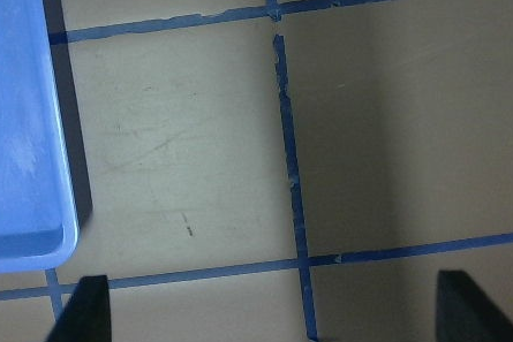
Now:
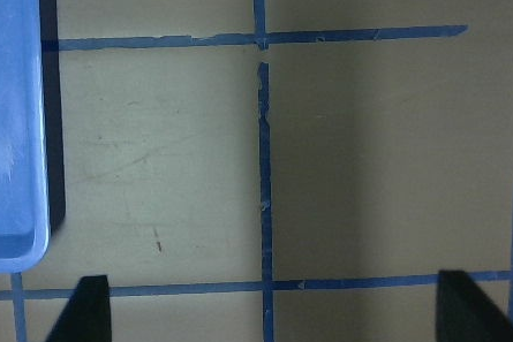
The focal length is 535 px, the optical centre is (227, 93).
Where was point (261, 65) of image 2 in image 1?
[275, 37]
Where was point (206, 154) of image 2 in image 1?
[228, 134]
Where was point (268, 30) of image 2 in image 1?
[279, 1]
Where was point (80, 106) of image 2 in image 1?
[95, 97]
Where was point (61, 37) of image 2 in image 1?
[69, 28]
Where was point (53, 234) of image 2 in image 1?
[82, 227]
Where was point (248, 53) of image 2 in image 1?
[261, 26]
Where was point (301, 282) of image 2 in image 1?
[337, 256]
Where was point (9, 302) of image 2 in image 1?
[47, 297]
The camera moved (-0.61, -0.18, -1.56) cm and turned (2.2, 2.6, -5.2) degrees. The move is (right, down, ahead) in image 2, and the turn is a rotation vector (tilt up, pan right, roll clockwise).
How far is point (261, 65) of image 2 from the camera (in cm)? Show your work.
Same point in image 1: (275, 37)
Lens distortion: small
Without the rotation = (275, 37) rotated by (-2.2, -2.6, 5.2) degrees = (254, 61)
Shift in x = 254 - 261 = -7 px, too small to triangulate
Depth by eye ≈ 48.3 cm
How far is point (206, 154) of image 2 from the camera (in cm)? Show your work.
Same point in image 1: (228, 134)
Lens distortion: small
Without the rotation = (228, 134) rotated by (-2.2, -2.6, 5.2) degrees = (199, 154)
Shift in x = 199 - 206 = -7 px, too small to triangulate
Depth by eye ≈ 49.5 cm
